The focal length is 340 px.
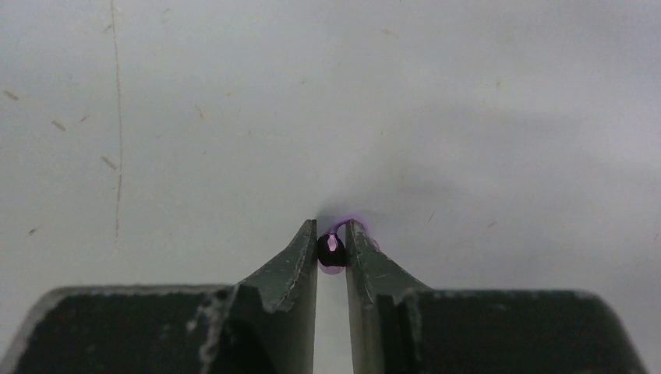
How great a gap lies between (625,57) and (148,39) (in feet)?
0.827

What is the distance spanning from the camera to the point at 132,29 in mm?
116

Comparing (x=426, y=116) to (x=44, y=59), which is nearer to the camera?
(x=44, y=59)

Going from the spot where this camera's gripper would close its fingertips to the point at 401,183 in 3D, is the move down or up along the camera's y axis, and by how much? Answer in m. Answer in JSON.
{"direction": "up", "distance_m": 0.019}

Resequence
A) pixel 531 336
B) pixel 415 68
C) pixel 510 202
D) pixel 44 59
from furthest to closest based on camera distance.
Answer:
pixel 510 202
pixel 415 68
pixel 44 59
pixel 531 336

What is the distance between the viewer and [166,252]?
0.132 meters

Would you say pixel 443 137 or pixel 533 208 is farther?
pixel 533 208

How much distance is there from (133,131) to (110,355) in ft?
0.363

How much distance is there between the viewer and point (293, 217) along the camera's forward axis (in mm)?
146

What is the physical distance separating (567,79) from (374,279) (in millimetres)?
178

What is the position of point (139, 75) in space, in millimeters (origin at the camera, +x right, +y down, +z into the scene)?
(-69, -41, 119)

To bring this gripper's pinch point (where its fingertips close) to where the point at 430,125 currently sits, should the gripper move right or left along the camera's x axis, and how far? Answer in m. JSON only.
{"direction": "right", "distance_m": 0.047}

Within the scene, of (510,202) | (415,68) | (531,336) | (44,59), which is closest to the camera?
(531,336)

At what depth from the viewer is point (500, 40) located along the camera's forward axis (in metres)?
0.166

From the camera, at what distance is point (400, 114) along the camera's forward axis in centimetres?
15.4

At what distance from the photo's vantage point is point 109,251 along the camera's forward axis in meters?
0.125

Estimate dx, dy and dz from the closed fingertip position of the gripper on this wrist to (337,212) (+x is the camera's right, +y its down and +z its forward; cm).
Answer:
(0.2, -0.6, 0.3)

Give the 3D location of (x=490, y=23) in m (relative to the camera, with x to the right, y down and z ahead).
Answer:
(0.077, -0.080, 0.162)

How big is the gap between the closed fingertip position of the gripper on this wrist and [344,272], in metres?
0.025

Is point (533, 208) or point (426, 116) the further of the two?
point (533, 208)

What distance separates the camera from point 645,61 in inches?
7.96

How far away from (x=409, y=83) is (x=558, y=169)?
0.110m

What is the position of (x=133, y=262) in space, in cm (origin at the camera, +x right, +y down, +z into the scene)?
(-7.7, 2.9, 12.8)

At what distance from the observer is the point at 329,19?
0.137m

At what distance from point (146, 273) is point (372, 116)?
0.372 feet

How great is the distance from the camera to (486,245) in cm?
18.5

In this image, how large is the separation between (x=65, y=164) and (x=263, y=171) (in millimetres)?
69
